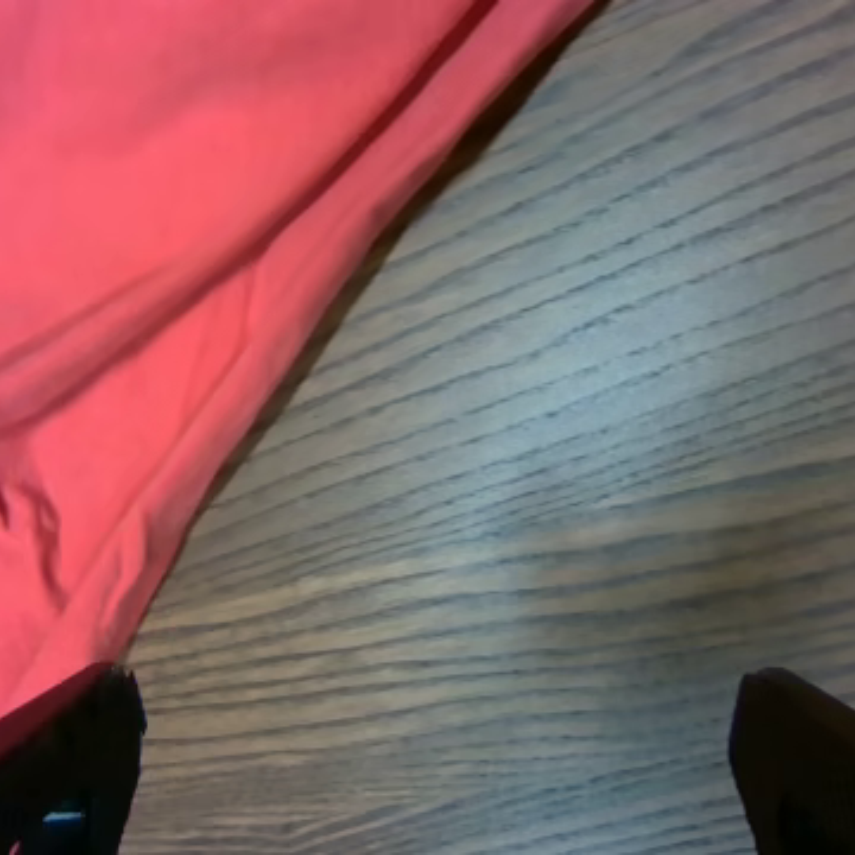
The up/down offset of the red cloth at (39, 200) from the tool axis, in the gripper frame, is 3.2cm up.
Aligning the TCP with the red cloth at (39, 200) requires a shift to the left.
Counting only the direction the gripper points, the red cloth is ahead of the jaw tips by 19.4cm.
